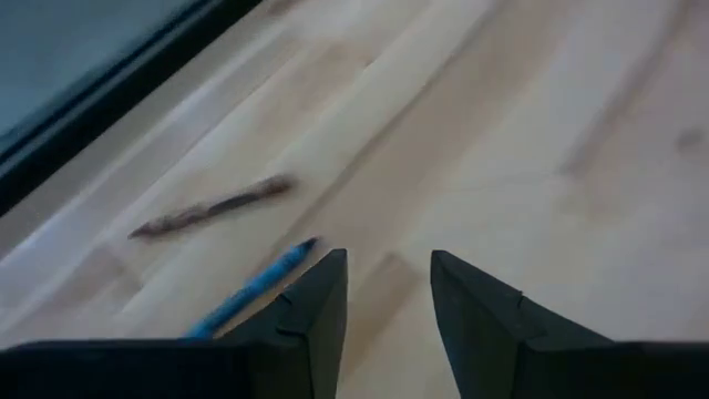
Operator: Given 0.4 m, is the point at (100, 233) nearer the camera than that? Reply YES or NO.
Robot: YES
Operator: I need to know which of the point at (287, 93) and the point at (507, 273) is farther from the camera.
Robot: the point at (287, 93)
Operator: What distance separates the point at (412, 170) from the camera?
Robot: 0.204 m
Operator: Give me the depth of the point at (140, 99).
Robot: 0.225 m
Operator: Quick one: depth of the point at (622, 324)?
Robot: 0.171 m
Operator: How far is the point at (376, 137) from me, looking through this camera?
Robot: 0.212 m
